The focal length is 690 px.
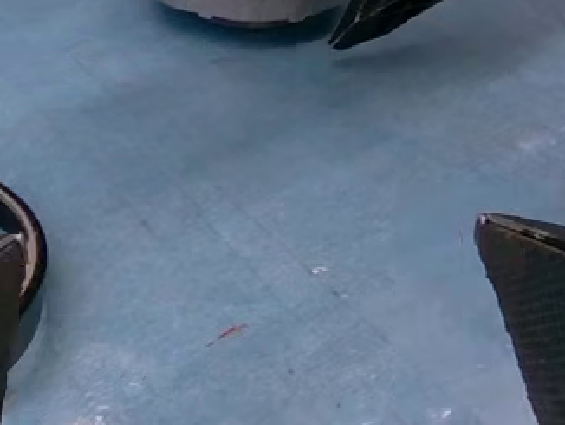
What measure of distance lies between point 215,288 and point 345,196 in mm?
48

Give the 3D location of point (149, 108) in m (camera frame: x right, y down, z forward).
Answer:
(-0.043, -0.033, 0.216)

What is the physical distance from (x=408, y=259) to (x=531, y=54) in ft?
0.36

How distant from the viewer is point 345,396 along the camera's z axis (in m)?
0.15

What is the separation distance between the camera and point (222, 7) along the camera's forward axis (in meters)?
0.24

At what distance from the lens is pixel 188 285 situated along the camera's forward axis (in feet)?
0.55

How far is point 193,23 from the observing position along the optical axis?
0.26 m

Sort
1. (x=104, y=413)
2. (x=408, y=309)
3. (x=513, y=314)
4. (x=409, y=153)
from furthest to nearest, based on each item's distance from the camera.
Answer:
1. (x=409, y=153)
2. (x=408, y=309)
3. (x=104, y=413)
4. (x=513, y=314)

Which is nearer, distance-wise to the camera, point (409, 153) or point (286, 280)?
point (286, 280)

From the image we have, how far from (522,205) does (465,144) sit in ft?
0.09

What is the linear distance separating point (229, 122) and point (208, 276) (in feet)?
0.20

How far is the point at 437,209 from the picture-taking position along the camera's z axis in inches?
7.63

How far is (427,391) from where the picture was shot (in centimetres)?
15.6

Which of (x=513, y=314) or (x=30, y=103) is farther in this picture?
(x=30, y=103)

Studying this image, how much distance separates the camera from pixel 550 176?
0.680 ft

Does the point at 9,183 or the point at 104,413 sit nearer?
the point at 104,413

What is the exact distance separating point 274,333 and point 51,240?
0.06m

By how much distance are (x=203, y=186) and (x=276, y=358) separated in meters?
0.06

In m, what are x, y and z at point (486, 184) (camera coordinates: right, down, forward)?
(0.057, -0.008, 0.202)

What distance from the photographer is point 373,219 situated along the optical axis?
0.19 m

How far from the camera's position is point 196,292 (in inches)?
6.59

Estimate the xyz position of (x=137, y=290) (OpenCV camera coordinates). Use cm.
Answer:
(-3.5, 1.9, 16.6)

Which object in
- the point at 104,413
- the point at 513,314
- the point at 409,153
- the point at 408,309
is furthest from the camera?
the point at 409,153
